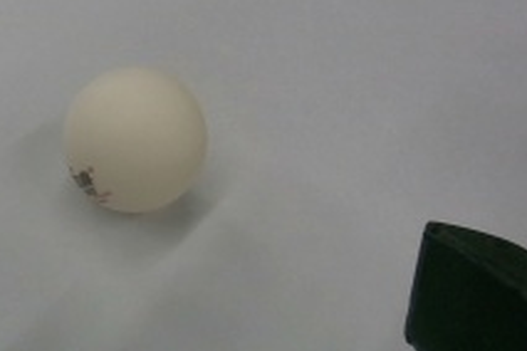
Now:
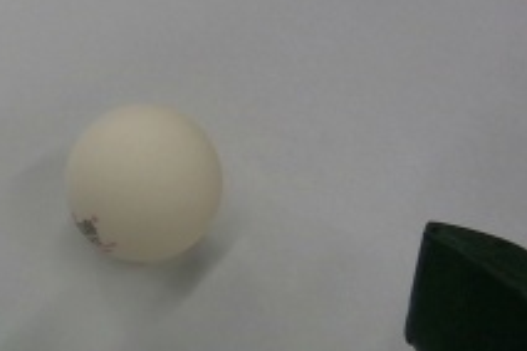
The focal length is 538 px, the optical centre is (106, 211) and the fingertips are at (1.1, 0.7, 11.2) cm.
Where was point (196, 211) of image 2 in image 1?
[184, 163]
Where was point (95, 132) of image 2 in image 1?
[90, 92]
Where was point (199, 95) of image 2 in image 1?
[187, 68]
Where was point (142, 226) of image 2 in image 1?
[134, 174]
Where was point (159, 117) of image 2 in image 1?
[149, 77]
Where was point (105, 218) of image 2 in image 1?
[100, 169]
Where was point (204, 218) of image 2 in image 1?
[191, 169]
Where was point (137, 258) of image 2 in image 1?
[131, 209]
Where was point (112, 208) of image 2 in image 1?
[107, 162]
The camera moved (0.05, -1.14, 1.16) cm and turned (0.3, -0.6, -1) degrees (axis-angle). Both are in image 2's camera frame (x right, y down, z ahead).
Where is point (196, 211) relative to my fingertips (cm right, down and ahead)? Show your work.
Match in image 1: (184, 163)
Lens distortion: small
With the camera's turn undone = (184, 163) rotated by (-0.3, 0.6, 1) degrees = (191, 167)
Shift in y = 167 - 211 = -44 px
Pixels from centre = 167 - 211 = -44 px
Depth = (focal length * move down - pixels from centre * move ahead) / shift = (538 * (-1.14) - (-44) * 1.16) / (-44) = (-613.32 - (-51.04)) / (-44) = -562.28 / (-44) = 12.8 cm
Right of the camera = (x - centre x) * depth / focal length = (196 - 106) * 12.8 / 538 = 2.1 cm
Down from the camera = (y - centre y) * depth / focal length = (211 - 211) * 12.8 / 538 = 0.0 cm
Offset = (right, down, depth) - fingertips = (2.1, 0.0, 12.8) - (1.1, 0.7, 11.2) = (1.0, -0.7, 1.6) cm
Between the fingers? no
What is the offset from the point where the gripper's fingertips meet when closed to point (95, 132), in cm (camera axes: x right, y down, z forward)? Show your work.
Match in image 1: (90, 92)
Lens distortion: small
With the camera's turn undone = (90, 92) rotated by (-0.3, 0.6, 1) degrees = (98, 95)
Shift in y = 95 - 132 = -37 px
Pixels from centre = 95 - 211 = -116 px
Depth = (focal length * move down - pixels from centre * move ahead) / shift = (538 * (-1.14) - (-116) * 1.16) / (-37) = (-613.32 - (-134.56)) / (-37) = -478.76 / (-37) = 12.9 cm
Right of the camera = (x - centre x) * depth / focal length = (95 - 106) * 12.9 / 538 = -0.3 cm
Down from the camera = (y - centre y) * depth / focal length = (132 - 211) * 12.9 / 538 = -1.9 cm
Offset = (right, down, depth) - fingertips = (-0.3, -1.9, 12.9) - (1.1, 0.7, 11.2) = (-1.4, -2.6, 1.7) cm
Between the fingers? no
